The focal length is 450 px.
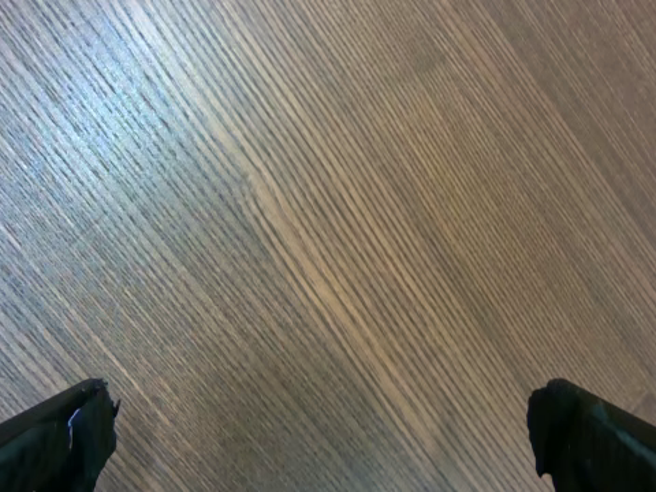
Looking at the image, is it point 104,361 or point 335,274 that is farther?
point 335,274

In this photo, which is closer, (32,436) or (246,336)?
(32,436)

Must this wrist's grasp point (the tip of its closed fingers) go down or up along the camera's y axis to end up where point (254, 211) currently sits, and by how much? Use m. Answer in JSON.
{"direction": "up", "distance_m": 0.046}

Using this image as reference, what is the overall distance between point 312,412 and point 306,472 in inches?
0.74

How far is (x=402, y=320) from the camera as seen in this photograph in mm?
158

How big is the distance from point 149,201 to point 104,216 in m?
0.01

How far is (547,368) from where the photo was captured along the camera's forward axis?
17.4 centimetres

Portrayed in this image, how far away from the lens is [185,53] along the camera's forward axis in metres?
0.15

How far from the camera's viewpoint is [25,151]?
5.09 inches

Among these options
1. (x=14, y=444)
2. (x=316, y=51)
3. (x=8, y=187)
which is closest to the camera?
(x=14, y=444)

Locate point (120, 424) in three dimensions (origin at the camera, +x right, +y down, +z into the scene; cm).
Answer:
(-6.0, 5.2, 12.8)

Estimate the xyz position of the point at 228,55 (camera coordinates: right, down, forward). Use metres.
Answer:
(-0.034, -0.065, 0.151)

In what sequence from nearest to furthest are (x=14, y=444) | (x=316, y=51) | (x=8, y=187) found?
(x=14, y=444) → (x=8, y=187) → (x=316, y=51)

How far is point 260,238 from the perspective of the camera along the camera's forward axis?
0.15m

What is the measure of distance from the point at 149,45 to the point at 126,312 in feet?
0.28

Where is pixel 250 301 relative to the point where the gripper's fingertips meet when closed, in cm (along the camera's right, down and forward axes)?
(-2.5, -1.6, 4.8)

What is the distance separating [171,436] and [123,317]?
38 mm

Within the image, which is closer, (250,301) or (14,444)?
(14,444)

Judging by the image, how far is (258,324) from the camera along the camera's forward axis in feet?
0.47

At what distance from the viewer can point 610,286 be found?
18.9cm

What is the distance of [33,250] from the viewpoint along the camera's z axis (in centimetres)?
12.7

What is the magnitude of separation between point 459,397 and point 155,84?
0.15m

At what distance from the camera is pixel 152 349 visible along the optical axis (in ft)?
0.44

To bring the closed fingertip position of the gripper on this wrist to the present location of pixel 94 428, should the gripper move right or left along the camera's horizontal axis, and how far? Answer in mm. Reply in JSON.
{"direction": "left", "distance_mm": 46}

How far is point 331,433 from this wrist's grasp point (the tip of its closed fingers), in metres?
0.06

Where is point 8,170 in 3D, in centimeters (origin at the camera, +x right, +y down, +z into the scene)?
(-9.2, -2.2, 12.7)

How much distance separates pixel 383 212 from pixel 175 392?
0.09 metres
